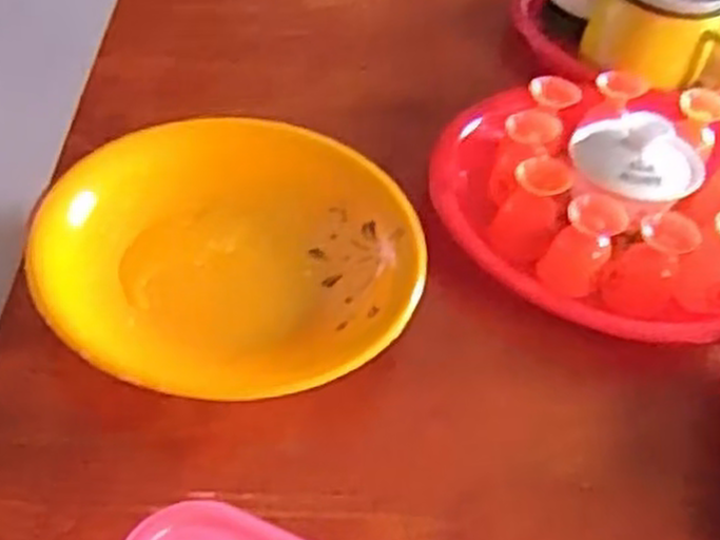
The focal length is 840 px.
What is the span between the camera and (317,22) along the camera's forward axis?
83.6 cm

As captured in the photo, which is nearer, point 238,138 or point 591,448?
point 591,448

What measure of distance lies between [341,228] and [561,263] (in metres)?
0.147

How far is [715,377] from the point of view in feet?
1.765

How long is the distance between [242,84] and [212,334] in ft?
1.009

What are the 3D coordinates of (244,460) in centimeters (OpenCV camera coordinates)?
(-6.6, 10.7, 46.4)

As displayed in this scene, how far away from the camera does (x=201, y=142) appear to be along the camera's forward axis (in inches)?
24.28

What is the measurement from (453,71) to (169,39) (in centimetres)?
25.6

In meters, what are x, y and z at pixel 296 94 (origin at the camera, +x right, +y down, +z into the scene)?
(-0.058, -0.149, 0.744)

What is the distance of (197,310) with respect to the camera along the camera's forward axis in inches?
21.18

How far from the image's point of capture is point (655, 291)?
1.909 feet

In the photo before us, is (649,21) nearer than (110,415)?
No

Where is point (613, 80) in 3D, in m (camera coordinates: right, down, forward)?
(0.177, -0.134, 0.670)

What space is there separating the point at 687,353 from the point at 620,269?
2.75 inches

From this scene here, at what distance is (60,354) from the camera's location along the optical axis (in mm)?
495

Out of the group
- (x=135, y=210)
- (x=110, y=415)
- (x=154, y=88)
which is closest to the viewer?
(x=110, y=415)

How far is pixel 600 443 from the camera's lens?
0.499 meters

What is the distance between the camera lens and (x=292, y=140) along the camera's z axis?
626 mm

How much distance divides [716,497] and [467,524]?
5.34 inches

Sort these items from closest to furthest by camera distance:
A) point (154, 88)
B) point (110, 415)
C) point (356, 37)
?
point (110, 415) → point (154, 88) → point (356, 37)

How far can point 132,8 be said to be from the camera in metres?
0.783

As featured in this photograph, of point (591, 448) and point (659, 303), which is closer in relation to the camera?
point (591, 448)

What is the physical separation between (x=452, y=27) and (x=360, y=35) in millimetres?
86
